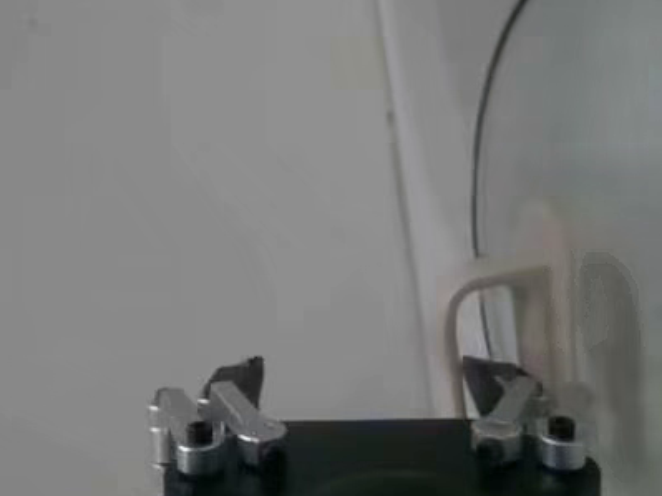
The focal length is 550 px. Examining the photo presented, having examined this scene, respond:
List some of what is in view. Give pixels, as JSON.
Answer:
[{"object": "handle", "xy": [516, 286]}]

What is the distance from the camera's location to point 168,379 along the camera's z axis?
0.558 meters

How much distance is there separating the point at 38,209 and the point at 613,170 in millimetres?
507

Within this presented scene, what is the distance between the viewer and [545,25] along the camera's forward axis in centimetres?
21.1

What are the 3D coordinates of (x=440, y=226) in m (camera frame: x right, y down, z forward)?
(0.085, -0.017, 0.422)

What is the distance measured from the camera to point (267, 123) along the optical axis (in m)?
0.522

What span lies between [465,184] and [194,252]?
0.296m

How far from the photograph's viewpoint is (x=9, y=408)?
1.815 feet

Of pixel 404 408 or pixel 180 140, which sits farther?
pixel 404 408

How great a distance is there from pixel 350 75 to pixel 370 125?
51 mm

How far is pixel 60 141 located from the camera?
513 mm

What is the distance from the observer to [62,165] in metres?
0.517

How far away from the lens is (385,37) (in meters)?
0.493

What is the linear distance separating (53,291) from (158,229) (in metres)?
0.120

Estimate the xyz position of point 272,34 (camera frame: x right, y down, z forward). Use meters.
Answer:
(-0.055, -0.201, 0.509)

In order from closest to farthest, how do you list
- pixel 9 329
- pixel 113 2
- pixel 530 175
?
pixel 530 175 → pixel 113 2 → pixel 9 329

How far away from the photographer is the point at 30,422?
21.92 inches

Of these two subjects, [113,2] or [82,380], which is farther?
[82,380]
